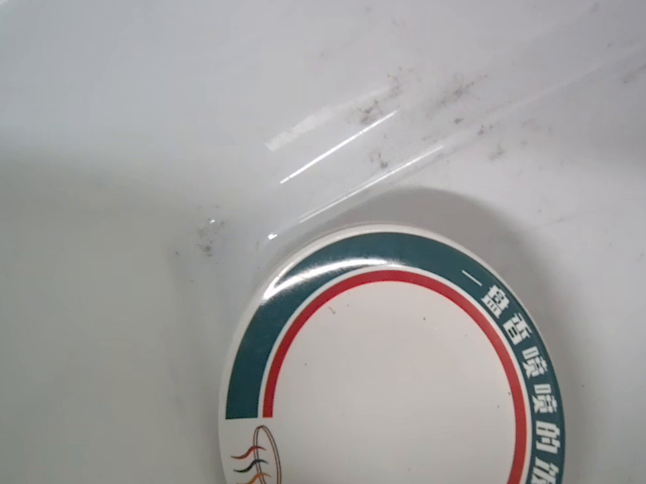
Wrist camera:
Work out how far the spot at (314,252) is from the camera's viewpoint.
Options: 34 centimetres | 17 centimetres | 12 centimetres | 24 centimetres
24 centimetres

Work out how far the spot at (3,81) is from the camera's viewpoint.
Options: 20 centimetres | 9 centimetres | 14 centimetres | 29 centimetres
20 centimetres

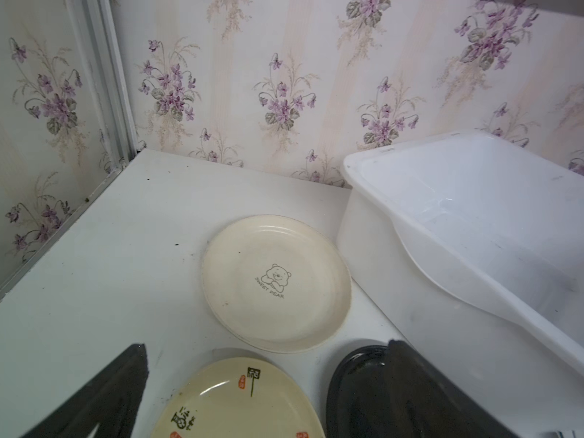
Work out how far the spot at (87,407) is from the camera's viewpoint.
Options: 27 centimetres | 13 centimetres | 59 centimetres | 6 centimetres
6 centimetres

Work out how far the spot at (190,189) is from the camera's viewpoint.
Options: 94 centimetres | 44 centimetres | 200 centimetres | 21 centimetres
44 centimetres

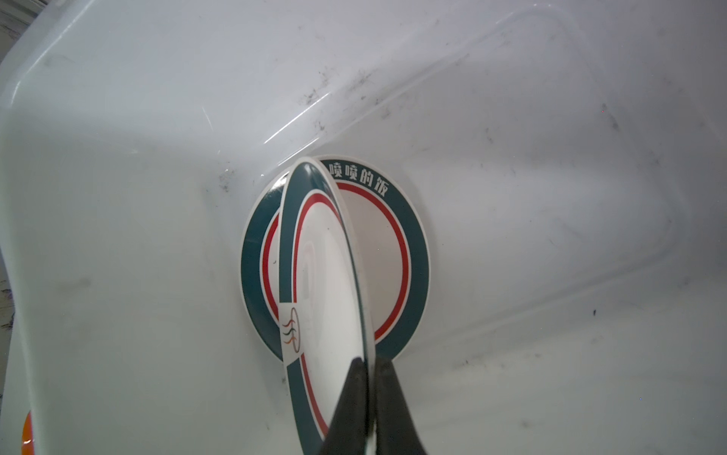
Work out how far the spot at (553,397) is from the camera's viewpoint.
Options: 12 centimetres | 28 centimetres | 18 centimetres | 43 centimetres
18 centimetres

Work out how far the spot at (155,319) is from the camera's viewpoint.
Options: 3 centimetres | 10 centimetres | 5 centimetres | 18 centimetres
18 centimetres

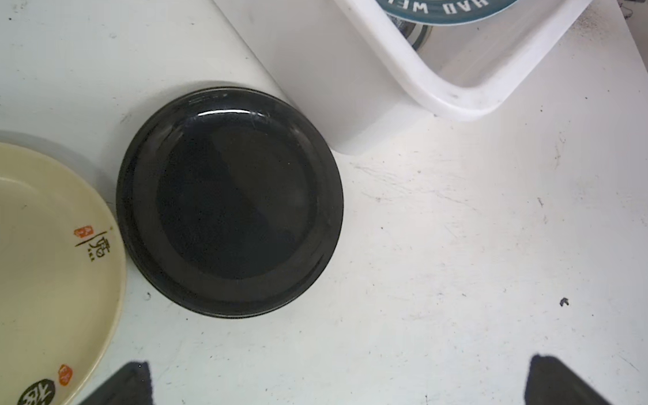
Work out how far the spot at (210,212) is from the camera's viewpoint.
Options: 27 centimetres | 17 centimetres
27 centimetres

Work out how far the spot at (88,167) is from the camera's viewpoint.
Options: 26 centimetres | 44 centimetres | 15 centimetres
26 centimetres

